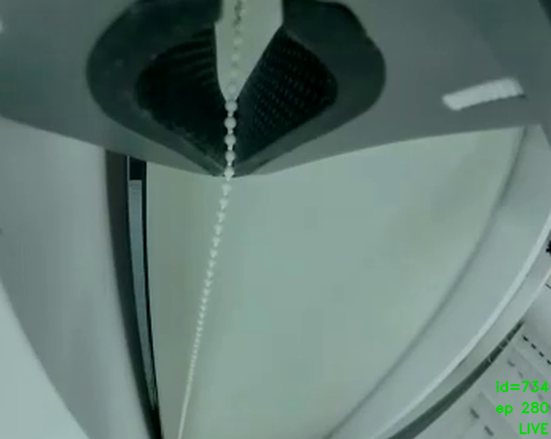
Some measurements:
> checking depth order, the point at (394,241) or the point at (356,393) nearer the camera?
point at (394,241)
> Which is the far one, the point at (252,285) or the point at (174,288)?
point at (252,285)
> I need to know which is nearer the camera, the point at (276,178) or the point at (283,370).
point at (276,178)
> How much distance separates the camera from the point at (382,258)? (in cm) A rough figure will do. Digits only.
35
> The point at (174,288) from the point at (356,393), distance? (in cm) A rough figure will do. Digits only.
72
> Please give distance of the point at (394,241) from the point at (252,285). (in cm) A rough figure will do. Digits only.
22
